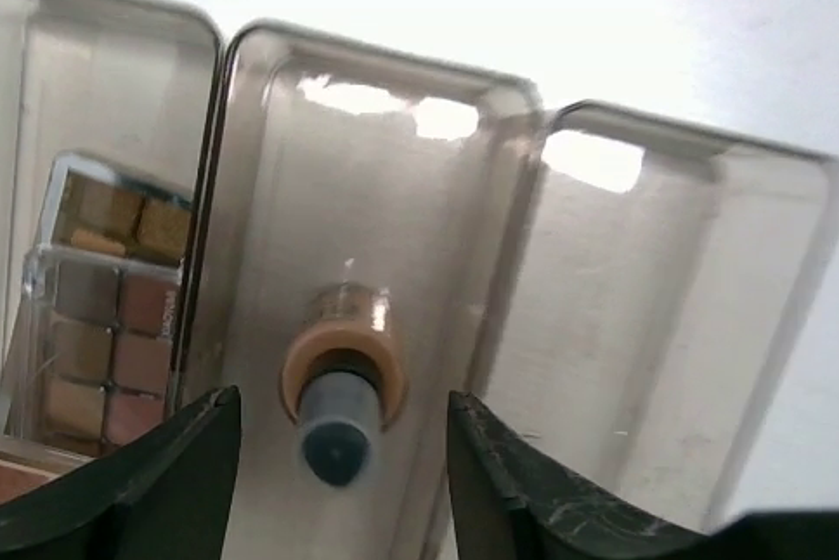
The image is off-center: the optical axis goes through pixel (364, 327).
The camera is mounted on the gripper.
Describe the brown palette's position with the gripper's fingertips as the reference point: three values x, y, z in mm, camera axes x right, y down, z forward.
(-77, -22, 71)
Assuming the axes x right, y down, z forward, what is the location of the foundation bottle in mm relative to the camera?
(-6, 17, 157)
